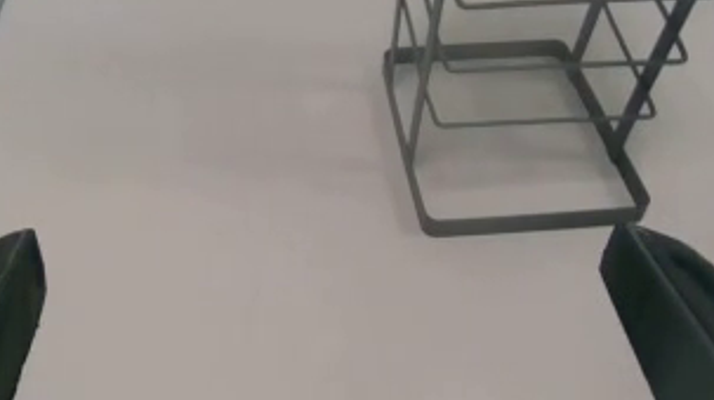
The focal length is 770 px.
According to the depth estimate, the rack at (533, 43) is 552 mm from the camera.
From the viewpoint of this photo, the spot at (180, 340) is 362 mm away.
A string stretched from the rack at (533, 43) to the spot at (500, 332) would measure 247 mm.
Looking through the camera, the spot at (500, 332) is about 379 mm away.
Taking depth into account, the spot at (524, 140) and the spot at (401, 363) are 183 mm apart.
